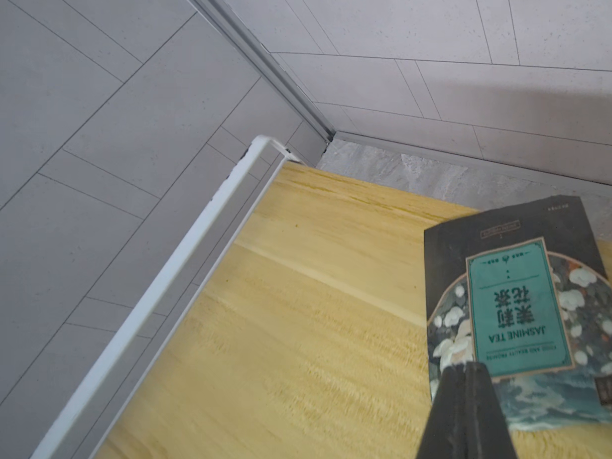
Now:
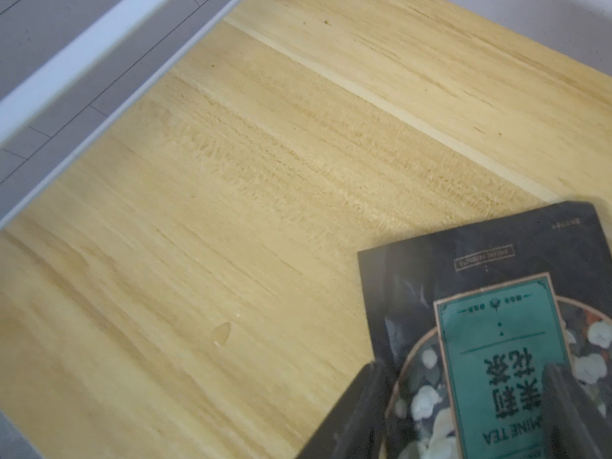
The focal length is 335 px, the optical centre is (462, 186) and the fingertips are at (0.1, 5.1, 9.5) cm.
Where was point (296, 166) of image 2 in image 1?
[277, 348]
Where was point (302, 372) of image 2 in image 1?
out of view
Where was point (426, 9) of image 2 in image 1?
[361, 195]
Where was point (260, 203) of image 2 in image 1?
[254, 384]
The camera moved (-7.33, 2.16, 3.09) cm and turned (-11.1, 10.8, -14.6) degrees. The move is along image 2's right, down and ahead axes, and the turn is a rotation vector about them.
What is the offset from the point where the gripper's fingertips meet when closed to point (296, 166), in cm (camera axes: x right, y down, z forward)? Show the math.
In image 1: (277, 348)
Lens distortion: small
With the camera's turn undone = (277, 348) rotated by (11.1, -10.8, 14.6) degrees = (168, 229)
Parallax in x = 168 - 296 = -128 px
Pixels from centre = 168 - 462 = -294 px
Depth = (focal length * move right - pixels from centre * move ahead) / parallax = (335 * (-7.33) - (-294) * 3.09) / (-128) = (-2455.55 - (-908.46)) / (-128) = -1547.09 / (-128) = 12.1 cm
Right of the camera = (x - centre x) * depth / focal length = (296 - 462) * 12.1 / 335 = -6.0 cm
Down from the camera = (y - centre y) * depth / focal length = (166 - 186) * 12.1 / 335 = -0.7 cm
From the fingertips = (right, down, depth) - fingertips = (-6.0, -0.7, 12.1) - (0.1, 5.1, 9.5) = (-6.1, -5.8, 2.6) cm
Between the fingers? no
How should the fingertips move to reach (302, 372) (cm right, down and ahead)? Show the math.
In image 1: out of view, so can't triangulate
Depth by eye: about 9.8 cm
Right of the camera: about -4.7 cm
Down from the camera: about 5.1 cm
From the fingertips = (right, down, depth) - fingertips = (-4.7, 5.1, 9.8) - (0.1, 5.1, 9.5) = (-4.8, 0.0, 0.3) cm
Between the fingers? maybe
